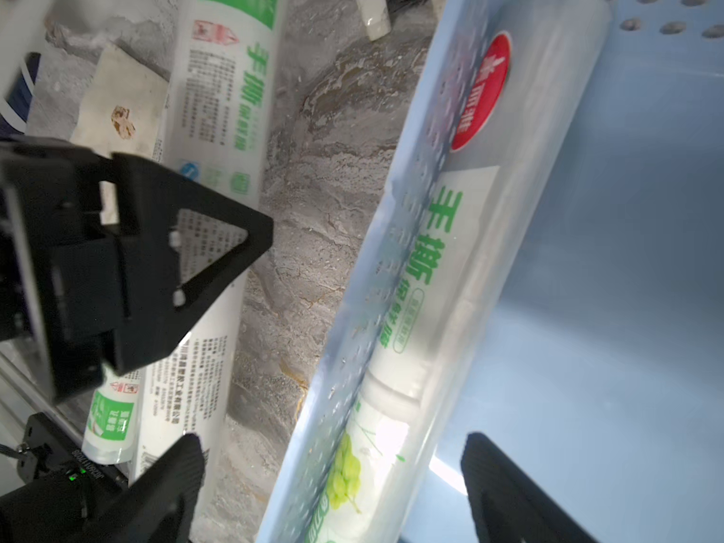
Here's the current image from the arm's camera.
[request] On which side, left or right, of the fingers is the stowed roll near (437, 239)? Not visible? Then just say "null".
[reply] right
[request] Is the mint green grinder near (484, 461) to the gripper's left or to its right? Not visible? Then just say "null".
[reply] null
